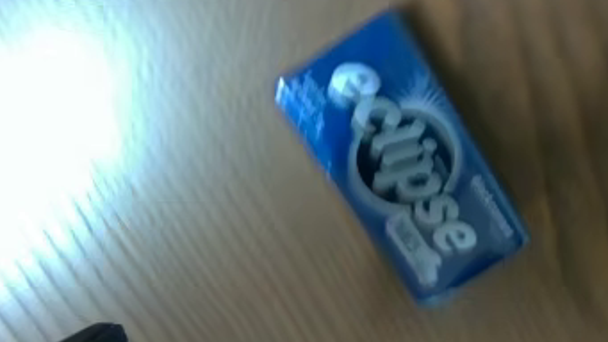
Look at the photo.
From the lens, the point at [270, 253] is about 19 cm away.
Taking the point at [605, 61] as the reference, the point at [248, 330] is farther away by 3 cm.
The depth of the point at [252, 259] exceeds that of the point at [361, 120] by 4 cm.
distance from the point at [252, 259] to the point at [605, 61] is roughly 13 cm
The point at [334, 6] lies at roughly 17 cm from the camera.
